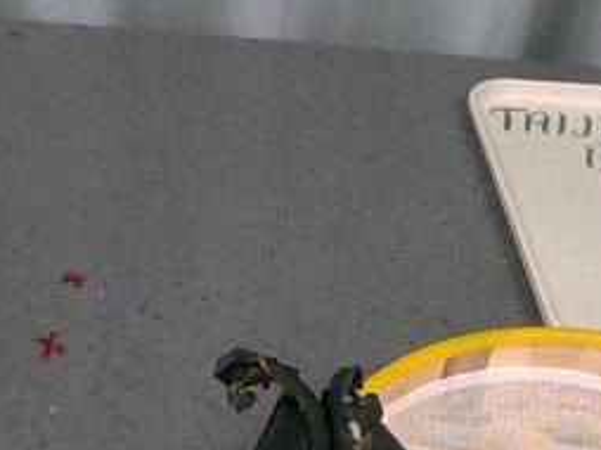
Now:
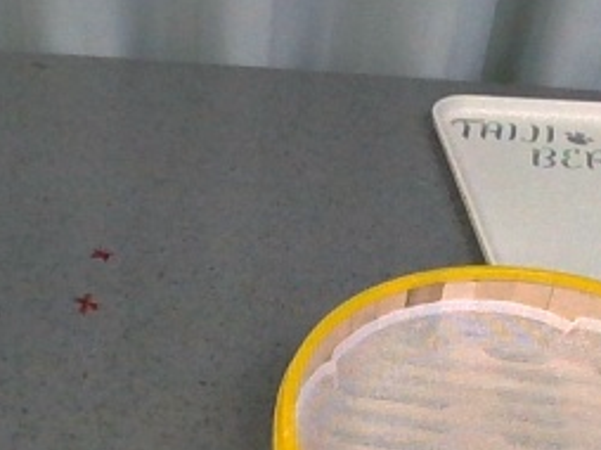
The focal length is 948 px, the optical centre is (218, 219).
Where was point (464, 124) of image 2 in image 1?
[506, 113]
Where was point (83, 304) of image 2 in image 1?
[47, 346]
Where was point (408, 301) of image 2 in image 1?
[445, 372]
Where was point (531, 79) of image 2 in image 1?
[581, 56]
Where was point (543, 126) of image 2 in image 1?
[596, 118]
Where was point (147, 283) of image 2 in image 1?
[126, 318]
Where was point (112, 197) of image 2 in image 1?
[90, 203]
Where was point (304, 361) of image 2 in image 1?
out of view
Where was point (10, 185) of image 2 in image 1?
out of view
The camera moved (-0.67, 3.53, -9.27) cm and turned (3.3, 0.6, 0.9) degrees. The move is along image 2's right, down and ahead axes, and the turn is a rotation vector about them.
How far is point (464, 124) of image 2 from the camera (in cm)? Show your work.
In image 1: (506, 113)
Lens distortion: small
With the camera's turn undone = (506, 113) rotated by (-3.3, -0.6, -0.9) degrees = (493, 164)
Parallax in y = 164 − 124 = 40 px
Pixels from centre = 164 − 219 = -55 px
Depth = (focal length × move down − pixels from centre × move ahead) / parallax = (948 × 3.53 − (-55) × (-9.27)) / 40 = (3346.44 − 509.85) / 40 = 2836.59 / 40 = 70.9 cm
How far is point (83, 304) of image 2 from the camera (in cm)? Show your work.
In image 1: (47, 346)
Lens distortion: small
With the camera's turn undone = (47, 346) rotated by (-3.3, -0.6, -0.9) degrees = (38, 405)
Parallax in y = 405 − 304 = 101 px
Pixels from centre = 405 − 219 = 186 px
Depth = (focal length × move down − pixels from centre × move ahead) / parallax = (948 × 3.53 − 186 × (-9.27)) / 101 = (3346.44 − (-1724.22)) / 101 = 5070.66 / 101 = 50.2 cm
